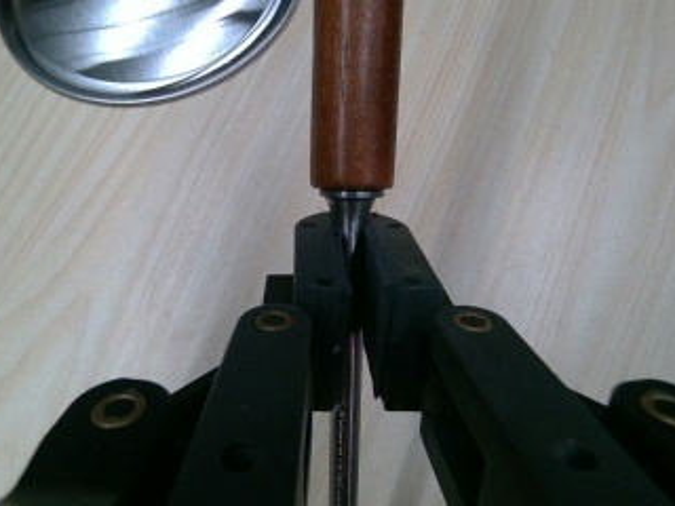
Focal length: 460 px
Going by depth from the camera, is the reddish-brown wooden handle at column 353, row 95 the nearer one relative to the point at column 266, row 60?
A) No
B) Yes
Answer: B
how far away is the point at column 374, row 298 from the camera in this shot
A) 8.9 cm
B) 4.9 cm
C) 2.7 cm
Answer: A
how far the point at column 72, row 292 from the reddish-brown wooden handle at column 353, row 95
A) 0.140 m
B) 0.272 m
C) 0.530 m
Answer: A
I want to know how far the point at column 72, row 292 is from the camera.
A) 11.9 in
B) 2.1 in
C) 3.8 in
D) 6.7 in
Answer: D
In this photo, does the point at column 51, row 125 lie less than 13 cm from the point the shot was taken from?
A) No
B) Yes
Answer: A
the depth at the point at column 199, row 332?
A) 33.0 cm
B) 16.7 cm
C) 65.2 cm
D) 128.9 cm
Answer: B
